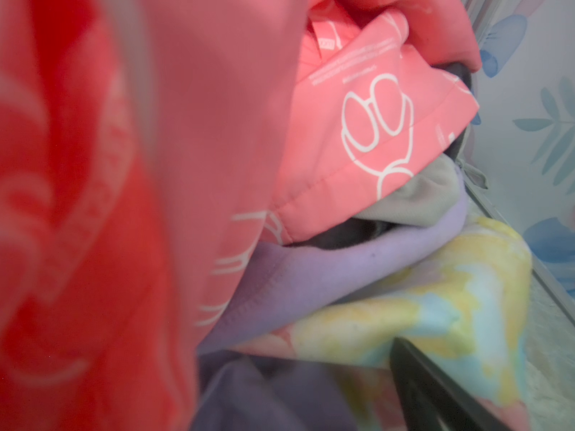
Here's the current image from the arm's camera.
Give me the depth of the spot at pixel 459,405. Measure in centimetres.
6.3 cm.
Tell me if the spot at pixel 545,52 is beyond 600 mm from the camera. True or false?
False.
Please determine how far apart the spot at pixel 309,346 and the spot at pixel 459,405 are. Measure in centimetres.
Estimated: 4.4 cm.
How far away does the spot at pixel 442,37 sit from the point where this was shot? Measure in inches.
Around 5.9 in.
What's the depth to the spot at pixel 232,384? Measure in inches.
Somewhere near 3.8 in.
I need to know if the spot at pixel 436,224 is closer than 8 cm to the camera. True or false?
False.
